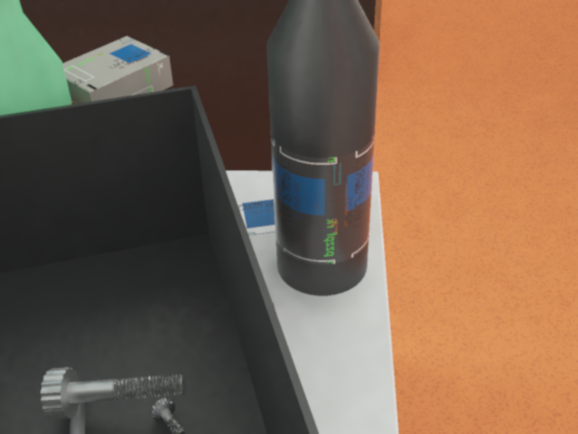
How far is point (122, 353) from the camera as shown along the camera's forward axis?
25.33 inches

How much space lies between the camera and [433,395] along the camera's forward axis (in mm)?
1488

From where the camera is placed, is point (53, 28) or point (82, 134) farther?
point (53, 28)

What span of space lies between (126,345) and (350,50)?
0.315 meters

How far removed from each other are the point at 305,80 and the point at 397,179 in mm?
1521

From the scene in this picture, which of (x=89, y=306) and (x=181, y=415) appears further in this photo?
(x=89, y=306)

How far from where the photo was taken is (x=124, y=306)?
68.7 cm

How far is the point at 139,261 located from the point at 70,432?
0.203 meters

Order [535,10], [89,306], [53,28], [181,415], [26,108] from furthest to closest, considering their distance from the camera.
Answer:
[535,10]
[53,28]
[89,306]
[26,108]
[181,415]

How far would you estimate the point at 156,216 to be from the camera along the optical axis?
0.734m

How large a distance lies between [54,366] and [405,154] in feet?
5.344

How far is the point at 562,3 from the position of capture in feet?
9.573

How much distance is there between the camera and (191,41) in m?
1.136

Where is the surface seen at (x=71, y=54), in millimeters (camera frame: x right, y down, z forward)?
(-336, -251, 1160)

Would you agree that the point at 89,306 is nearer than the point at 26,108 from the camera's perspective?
No

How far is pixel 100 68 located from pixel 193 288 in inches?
8.84

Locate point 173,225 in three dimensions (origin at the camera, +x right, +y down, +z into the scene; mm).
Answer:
(-115, 9, 747)

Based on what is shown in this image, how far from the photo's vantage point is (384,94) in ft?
7.900

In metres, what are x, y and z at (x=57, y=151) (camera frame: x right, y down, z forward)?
(-0.205, -0.058, 0.662)

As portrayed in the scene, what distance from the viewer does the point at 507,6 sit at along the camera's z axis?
290.5 centimetres

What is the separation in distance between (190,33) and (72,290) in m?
0.549

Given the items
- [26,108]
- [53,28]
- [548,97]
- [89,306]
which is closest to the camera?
[26,108]

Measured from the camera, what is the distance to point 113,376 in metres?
0.625
